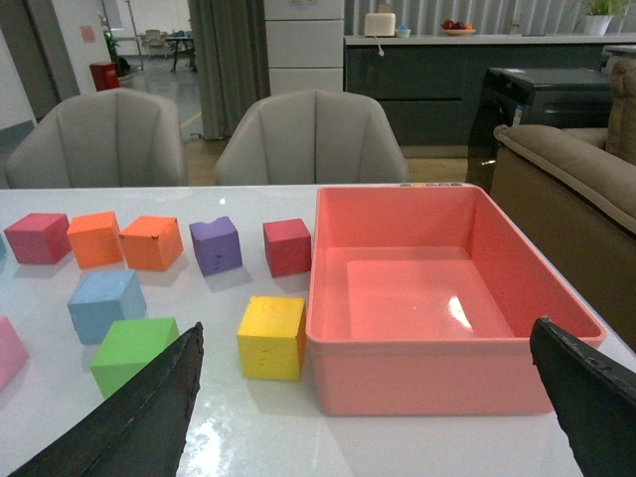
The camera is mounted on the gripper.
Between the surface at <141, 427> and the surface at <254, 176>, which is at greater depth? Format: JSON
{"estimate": "surface at <254, 176>"}

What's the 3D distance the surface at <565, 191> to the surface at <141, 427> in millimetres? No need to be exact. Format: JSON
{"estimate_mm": 1448}

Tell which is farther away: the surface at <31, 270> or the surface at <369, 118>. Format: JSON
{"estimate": "surface at <369, 118>"}

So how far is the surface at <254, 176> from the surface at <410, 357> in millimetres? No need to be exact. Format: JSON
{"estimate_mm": 795}

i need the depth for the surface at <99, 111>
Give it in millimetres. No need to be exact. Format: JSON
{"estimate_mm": 1043}

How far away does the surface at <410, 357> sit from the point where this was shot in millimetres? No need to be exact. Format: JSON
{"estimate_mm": 325}

